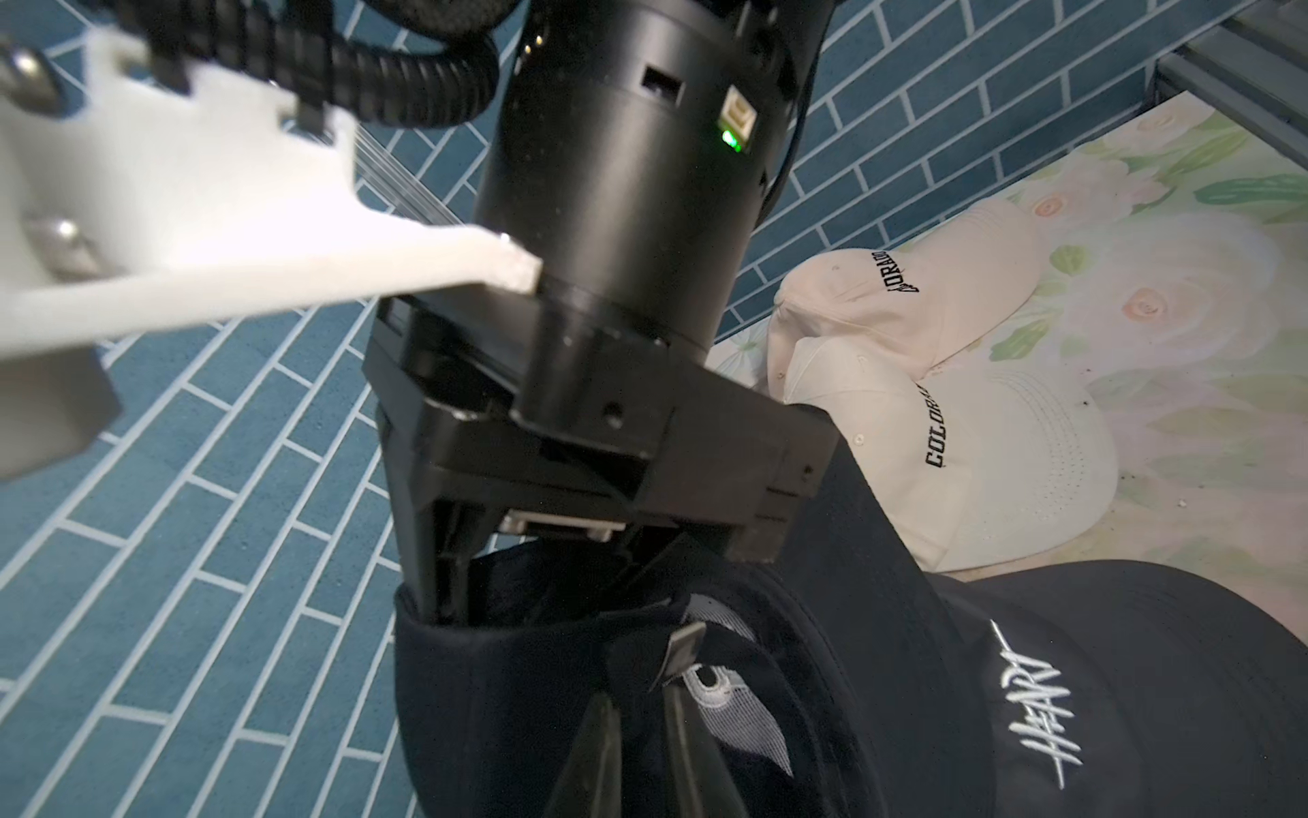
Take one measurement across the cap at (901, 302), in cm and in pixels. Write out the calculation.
True span ≈ 13.4 cm
Edge pixels: (885, 251), (925, 374)
Span in pixels = sqrt((925 - 885)^2 + (374 - 251)^2) = 129 px
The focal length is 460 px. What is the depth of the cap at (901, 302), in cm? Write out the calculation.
Depth = focal length * true span / span in pixels = 460 * 13.4 / 129 = 47.8 cm
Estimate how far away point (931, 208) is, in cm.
59.2
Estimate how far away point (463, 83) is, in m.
0.08
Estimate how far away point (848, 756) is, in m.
0.14
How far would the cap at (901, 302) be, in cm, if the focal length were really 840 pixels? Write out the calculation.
Depth = focal length * true span / span in pixels = 840 * 13.4 / 129 = 87.3 cm
